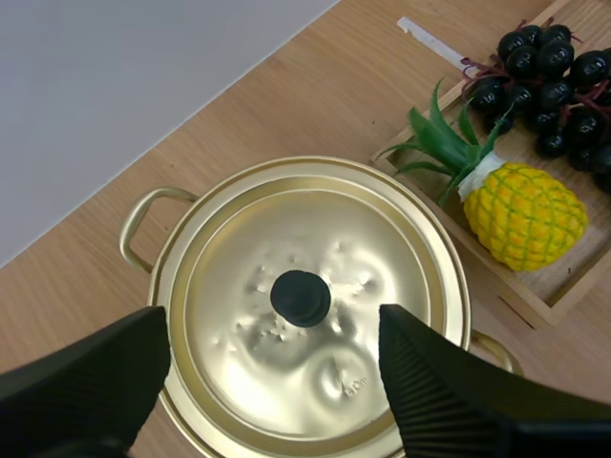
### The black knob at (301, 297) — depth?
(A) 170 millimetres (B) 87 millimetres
(A)

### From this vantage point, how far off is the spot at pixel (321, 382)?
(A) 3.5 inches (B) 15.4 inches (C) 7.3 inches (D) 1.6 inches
(C)

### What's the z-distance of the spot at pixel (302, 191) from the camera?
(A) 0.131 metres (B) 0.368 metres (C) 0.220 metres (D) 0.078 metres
(C)

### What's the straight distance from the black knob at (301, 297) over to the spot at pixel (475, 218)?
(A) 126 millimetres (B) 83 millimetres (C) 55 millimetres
(A)

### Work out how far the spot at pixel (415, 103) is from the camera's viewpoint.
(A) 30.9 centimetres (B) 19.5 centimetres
(A)

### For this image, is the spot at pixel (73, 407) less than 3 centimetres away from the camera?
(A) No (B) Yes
(A)

